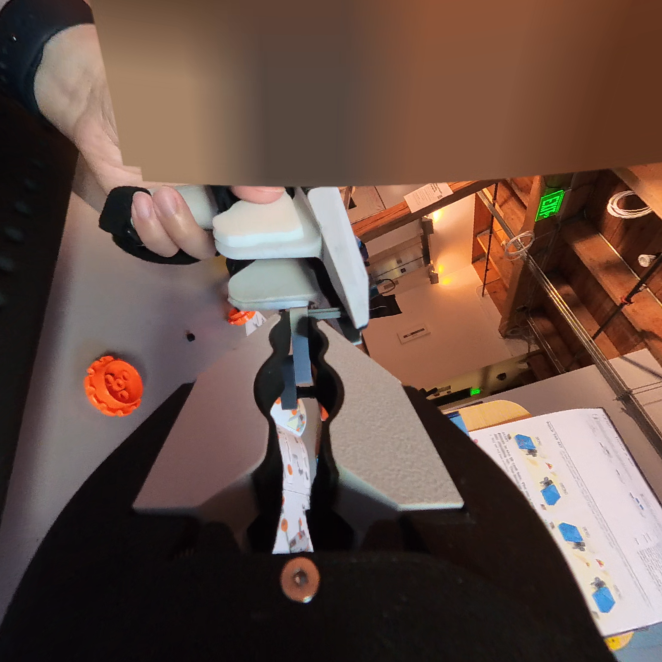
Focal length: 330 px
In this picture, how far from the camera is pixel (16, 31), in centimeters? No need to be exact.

about 15 cm

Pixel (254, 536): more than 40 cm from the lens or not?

no

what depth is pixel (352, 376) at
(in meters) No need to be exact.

about 0.10 m

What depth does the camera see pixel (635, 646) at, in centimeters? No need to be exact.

about 322 cm

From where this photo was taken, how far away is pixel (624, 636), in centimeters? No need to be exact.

about 45 cm

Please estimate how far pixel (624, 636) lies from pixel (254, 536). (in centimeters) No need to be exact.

about 53 cm

